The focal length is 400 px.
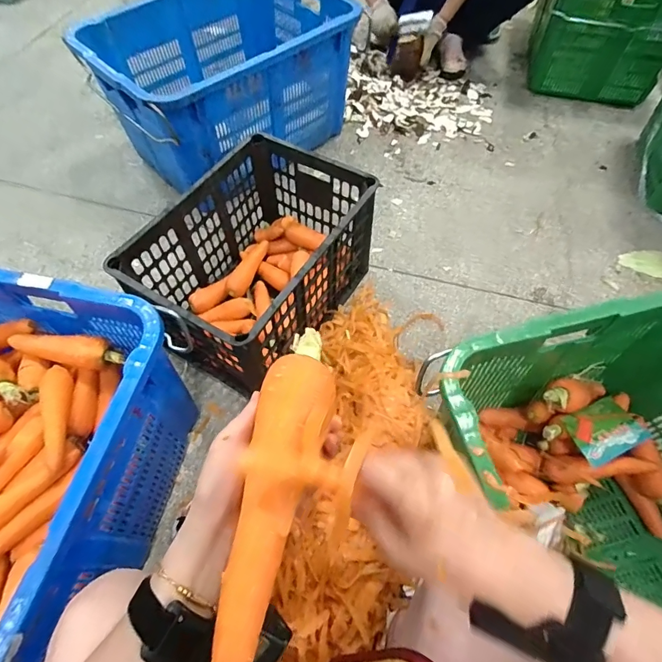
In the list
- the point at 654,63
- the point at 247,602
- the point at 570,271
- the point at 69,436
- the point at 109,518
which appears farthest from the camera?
the point at 654,63

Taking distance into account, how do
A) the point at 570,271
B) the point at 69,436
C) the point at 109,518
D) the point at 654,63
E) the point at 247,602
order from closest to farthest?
the point at 247,602, the point at 109,518, the point at 69,436, the point at 570,271, the point at 654,63

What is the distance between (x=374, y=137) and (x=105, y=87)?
2.702 ft

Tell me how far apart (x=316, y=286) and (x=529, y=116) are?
1.19m

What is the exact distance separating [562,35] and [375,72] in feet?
2.08

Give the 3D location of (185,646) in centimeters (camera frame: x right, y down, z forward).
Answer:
(-9.1, 19.8, 24.7)

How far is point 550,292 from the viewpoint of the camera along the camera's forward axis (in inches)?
42.92

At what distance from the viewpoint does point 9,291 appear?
68.2 centimetres

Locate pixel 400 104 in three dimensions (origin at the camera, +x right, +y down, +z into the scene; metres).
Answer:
(0.255, -0.830, 1.507)

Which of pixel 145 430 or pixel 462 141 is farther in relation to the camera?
pixel 462 141

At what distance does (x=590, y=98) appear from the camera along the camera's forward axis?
4.852 ft

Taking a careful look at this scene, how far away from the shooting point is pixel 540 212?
4.009 ft

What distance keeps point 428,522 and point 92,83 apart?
1.45m

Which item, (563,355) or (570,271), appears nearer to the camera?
(563,355)

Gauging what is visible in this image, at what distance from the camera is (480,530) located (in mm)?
247

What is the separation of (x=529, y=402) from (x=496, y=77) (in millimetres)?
1440

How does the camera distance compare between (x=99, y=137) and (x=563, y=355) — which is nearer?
(x=563, y=355)

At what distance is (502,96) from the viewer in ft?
5.08

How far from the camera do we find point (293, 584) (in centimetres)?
68.6

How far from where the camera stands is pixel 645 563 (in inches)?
29.32

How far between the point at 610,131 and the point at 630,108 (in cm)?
14.8

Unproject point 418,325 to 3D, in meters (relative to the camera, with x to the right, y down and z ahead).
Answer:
(0.222, -0.012, 1.033)

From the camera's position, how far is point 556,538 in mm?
736
